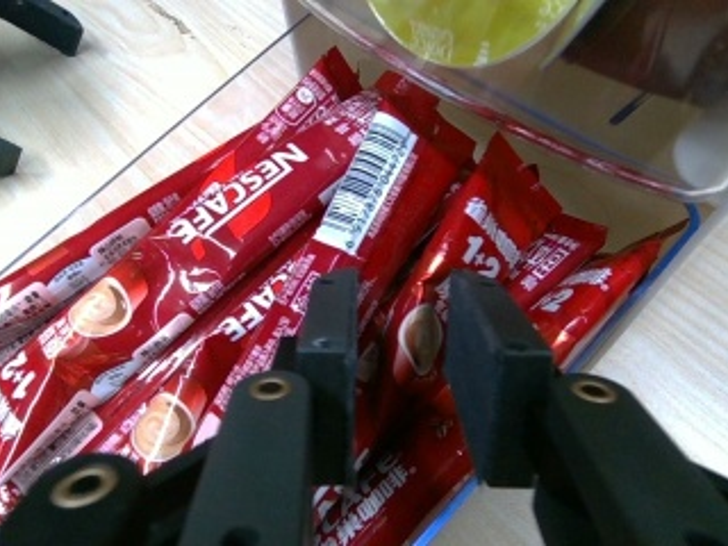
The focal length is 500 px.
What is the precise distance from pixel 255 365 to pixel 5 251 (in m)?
0.187

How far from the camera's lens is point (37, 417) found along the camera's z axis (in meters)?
0.107

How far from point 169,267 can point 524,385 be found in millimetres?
89

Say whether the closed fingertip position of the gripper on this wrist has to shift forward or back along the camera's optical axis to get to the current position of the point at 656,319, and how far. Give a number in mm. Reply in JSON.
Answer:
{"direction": "forward", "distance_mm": 68}

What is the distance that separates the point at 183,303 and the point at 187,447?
0.112 feet

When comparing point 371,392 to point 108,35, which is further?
point 108,35

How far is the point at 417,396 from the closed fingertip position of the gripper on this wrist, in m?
0.025

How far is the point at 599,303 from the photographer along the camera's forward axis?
0.098 metres

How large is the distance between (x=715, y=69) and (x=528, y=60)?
0.028m

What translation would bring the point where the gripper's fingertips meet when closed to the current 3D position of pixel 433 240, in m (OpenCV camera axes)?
(0.009, -0.016, 0.000)

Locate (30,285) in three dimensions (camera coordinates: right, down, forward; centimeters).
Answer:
(-8.5, 0.3, 12.3)

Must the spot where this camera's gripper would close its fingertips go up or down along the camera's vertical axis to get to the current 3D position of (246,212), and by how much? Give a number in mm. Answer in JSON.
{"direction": "up", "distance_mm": 24}

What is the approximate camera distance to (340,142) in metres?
0.132

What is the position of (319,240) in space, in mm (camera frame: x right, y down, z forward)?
(-10, -8, 112)

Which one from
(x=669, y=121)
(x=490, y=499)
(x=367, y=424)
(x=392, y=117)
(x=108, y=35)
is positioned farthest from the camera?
(x=108, y=35)

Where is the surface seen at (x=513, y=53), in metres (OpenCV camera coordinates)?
(0.026, -0.039, 0.088)

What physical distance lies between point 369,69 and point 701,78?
0.286 ft

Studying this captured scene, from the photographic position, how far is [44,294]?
0.409ft

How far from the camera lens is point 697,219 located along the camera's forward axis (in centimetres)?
8.6

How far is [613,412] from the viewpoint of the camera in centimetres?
6.3

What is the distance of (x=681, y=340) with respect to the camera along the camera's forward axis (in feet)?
0.578

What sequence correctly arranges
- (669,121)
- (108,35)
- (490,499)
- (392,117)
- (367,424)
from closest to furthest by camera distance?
(669,121) < (367,424) < (392,117) < (490,499) < (108,35)

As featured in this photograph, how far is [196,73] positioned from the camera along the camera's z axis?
26.7 cm

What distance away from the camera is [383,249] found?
0.113 meters

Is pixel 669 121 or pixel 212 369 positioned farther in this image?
pixel 212 369

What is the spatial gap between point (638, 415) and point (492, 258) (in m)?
0.055
